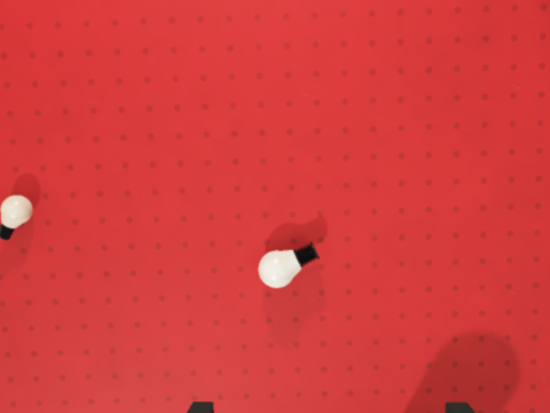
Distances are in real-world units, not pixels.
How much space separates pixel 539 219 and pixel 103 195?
1.213 feet

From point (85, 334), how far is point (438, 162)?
33.8cm

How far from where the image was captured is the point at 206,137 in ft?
1.49

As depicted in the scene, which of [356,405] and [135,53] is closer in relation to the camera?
[135,53]

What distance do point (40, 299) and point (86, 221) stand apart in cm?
8.1

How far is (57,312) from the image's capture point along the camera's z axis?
47.4 centimetres

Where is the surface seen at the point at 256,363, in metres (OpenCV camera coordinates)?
(-0.017, 0.138, 0.478)

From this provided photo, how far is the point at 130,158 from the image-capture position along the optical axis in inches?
17.94

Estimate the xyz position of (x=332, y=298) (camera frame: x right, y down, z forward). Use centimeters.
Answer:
(5.0, 8.0, 47.0)

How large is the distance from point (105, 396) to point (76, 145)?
0.22 m

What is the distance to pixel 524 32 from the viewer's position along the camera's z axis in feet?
1.44

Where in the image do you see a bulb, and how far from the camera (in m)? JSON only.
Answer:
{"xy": [285, 265], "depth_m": 0.438}

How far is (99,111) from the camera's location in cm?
45.1

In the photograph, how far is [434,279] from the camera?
1.530 feet

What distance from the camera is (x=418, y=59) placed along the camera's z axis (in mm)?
442

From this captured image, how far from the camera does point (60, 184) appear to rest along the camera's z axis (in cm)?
45.9
